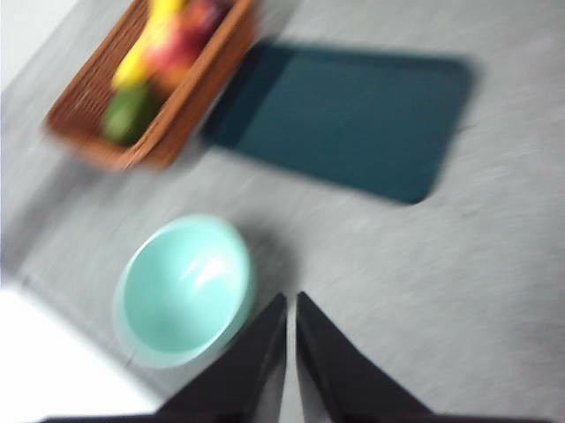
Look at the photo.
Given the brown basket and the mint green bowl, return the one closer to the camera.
The nearer one is the mint green bowl.
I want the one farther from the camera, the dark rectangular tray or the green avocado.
The green avocado is further.
